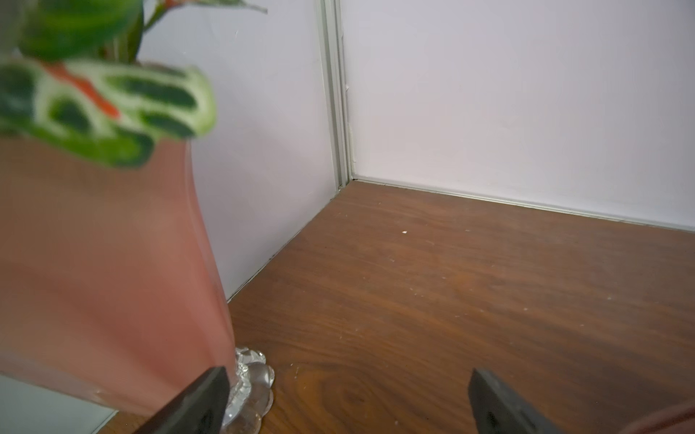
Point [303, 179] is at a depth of 0.474 meters.
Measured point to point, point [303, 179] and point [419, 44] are 0.302 meters apart.
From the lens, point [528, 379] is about 0.212 meters away.
